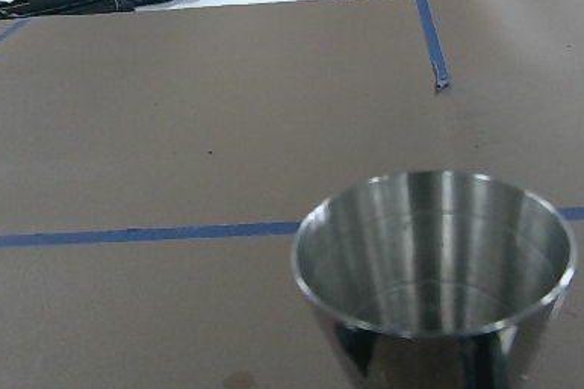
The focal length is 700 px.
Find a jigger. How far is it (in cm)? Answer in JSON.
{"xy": [433, 276], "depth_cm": 14.0}
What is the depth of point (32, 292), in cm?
30.6
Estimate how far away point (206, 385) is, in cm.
25.0
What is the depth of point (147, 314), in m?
0.288
